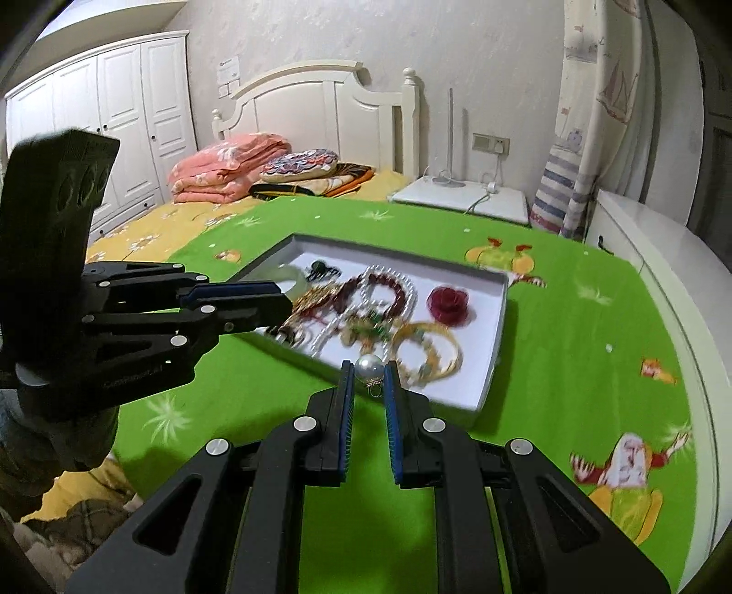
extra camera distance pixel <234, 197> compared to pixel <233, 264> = 0.855 m
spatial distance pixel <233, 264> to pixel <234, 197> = 1.087 m
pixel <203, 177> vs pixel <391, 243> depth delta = 0.840 m
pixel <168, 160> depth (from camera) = 1.708 m
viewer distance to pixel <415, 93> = 1.037 m
